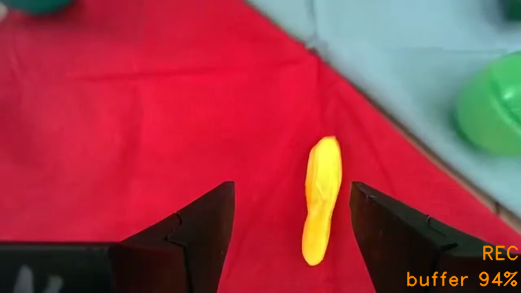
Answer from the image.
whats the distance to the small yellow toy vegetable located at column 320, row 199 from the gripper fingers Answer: 3.0 cm
